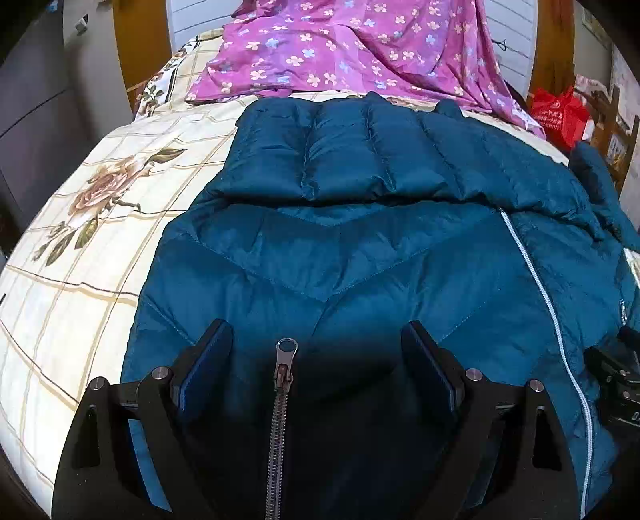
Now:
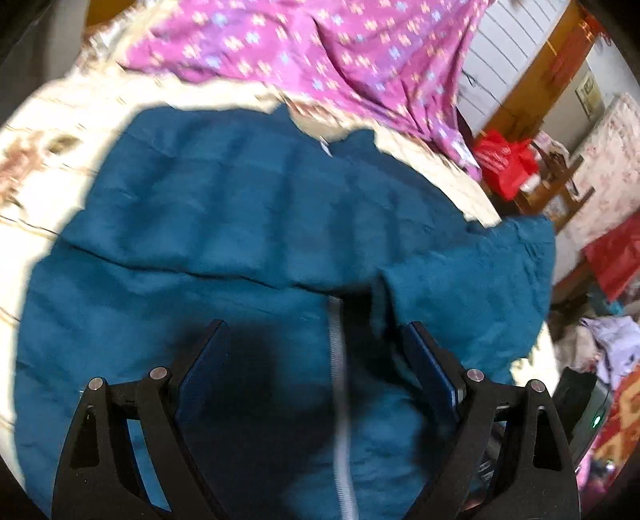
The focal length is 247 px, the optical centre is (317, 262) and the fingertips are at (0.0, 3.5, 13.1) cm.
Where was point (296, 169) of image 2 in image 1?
[425, 123]
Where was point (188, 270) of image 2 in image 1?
[385, 190]
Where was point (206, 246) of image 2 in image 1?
[389, 171]
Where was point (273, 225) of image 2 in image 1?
[437, 155]
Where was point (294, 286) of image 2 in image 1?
[471, 200]
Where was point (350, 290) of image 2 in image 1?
[512, 200]
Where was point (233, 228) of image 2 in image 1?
[403, 158]
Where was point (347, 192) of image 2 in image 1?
[472, 135]
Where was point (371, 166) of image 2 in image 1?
[472, 123]
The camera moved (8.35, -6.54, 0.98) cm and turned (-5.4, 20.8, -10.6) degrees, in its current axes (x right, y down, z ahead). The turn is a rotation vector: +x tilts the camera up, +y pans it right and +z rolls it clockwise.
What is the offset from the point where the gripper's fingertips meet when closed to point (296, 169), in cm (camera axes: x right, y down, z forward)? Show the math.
In image 1: (425, 123)
Lens distortion: too large to triangulate
Depth by eye ≈ 22.7 cm
Right of the camera ≈ -2.0 cm
Down from the camera ≈ -9.0 cm
Offset = (right, down, depth) - fingertips = (-2.0, -9.0, 22.7) - (0.0, 3.5, 13.1) = (-2.0, -12.5, 9.6) cm
Between the fingers? no
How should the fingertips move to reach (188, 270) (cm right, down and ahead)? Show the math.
In image 1: (385, 190)
Lens distortion: too large to triangulate
Depth by eye ≈ 15.4 cm
Right of the camera ≈ -8.9 cm
Down from the camera ≈ 0.6 cm
Offset = (right, down, depth) - fingertips = (-8.9, 0.6, 15.4) - (0.0, 3.5, 13.1) = (-8.9, -2.9, 2.3) cm
Between the fingers? no
